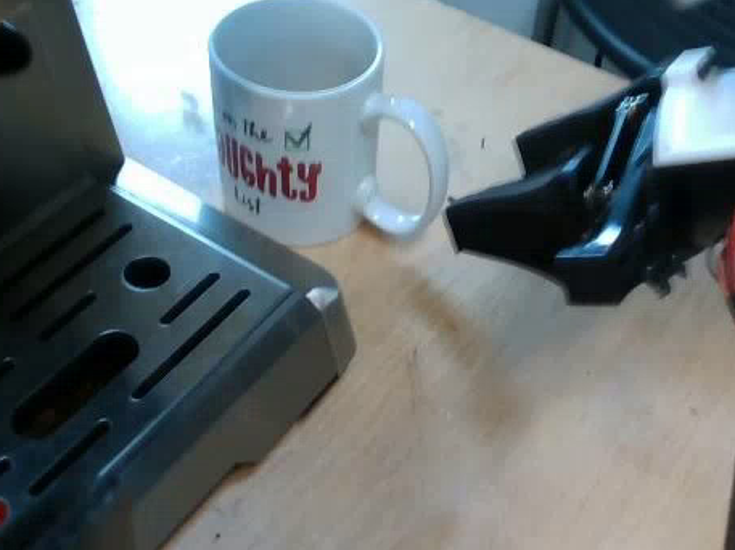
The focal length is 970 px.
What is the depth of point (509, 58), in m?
0.61
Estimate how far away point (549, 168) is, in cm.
38.5
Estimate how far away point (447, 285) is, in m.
0.48
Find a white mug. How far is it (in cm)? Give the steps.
Pixel: (301, 103)
Edge pixels: (216, 127), (425, 110)
Size in the image = √((425 − 216)² + (127 − 110)²) = 210 px
Real size ≈ 9.7 cm
Depth = focal length × real size / size in the image = 970 × 9.7 / 210 = 44.8 cm
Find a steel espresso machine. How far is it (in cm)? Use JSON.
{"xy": [90, 349], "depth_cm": 36.9}
